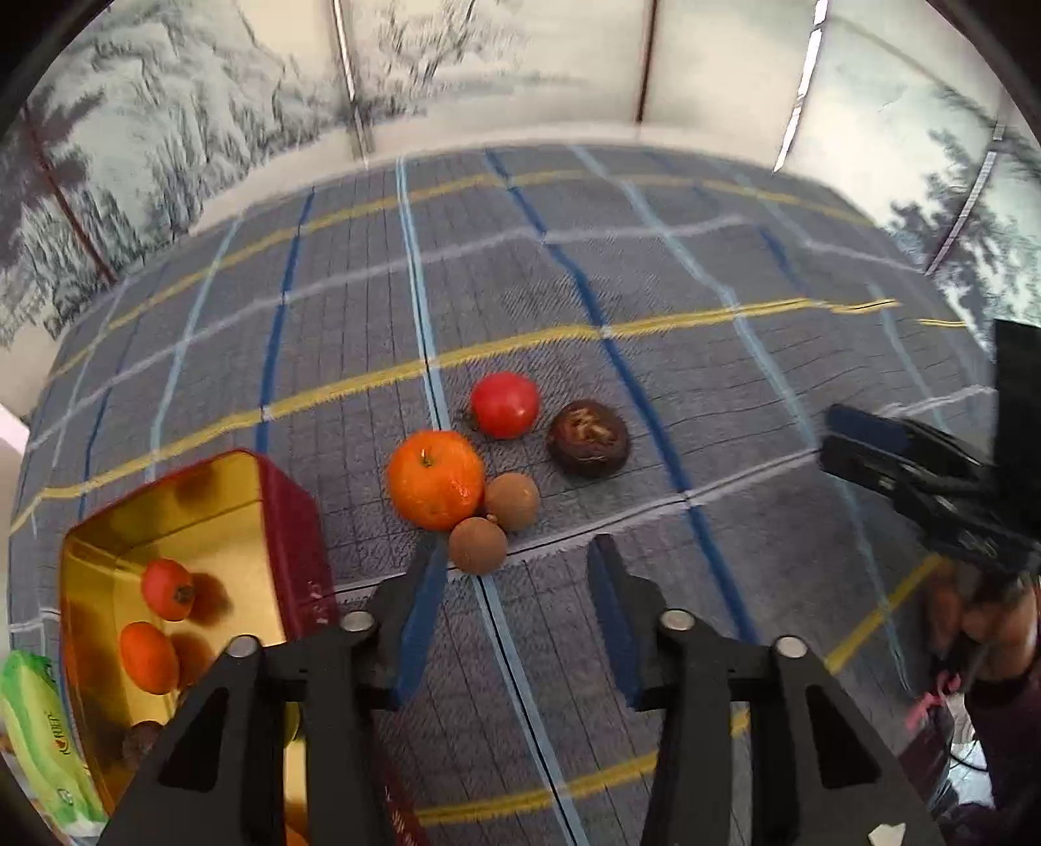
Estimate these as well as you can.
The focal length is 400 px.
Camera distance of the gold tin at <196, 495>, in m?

Approx. 0.147 m.

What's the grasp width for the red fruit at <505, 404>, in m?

Approx. 0.033 m.

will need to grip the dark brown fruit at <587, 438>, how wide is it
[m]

Approx. 0.038 m.

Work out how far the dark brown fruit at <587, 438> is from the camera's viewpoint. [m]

Approx. 0.172 m.

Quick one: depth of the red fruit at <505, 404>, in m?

Approx. 0.178 m.

